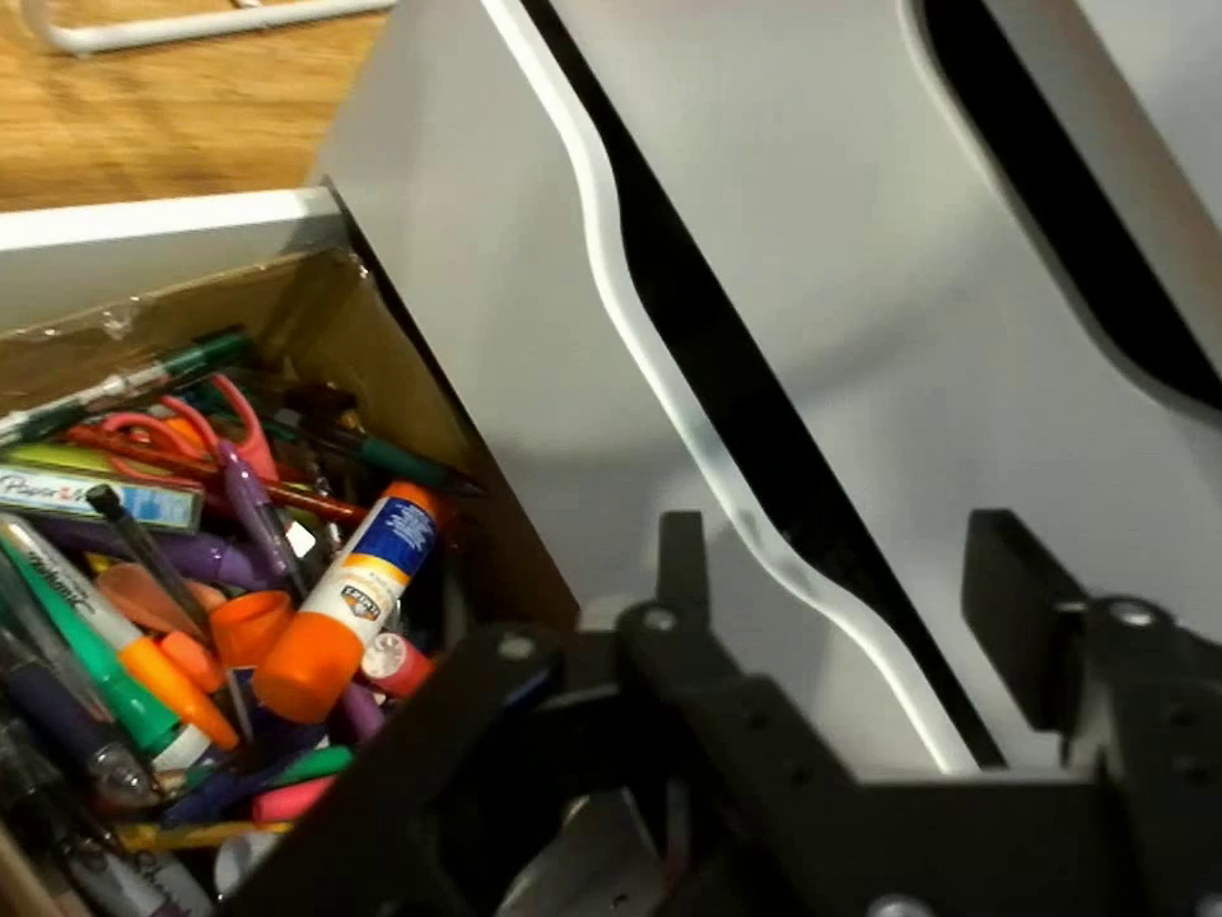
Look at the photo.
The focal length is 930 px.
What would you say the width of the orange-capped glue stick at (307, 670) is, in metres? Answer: Something like 0.026 metres.
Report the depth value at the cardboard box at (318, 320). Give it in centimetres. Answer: I'd estimate 38.6 centimetres.
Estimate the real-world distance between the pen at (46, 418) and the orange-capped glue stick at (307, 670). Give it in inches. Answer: Somewhere around 4.9 inches.
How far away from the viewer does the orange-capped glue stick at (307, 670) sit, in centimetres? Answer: That's 30.1 centimetres.
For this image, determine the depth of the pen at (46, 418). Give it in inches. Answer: 12.4 inches.
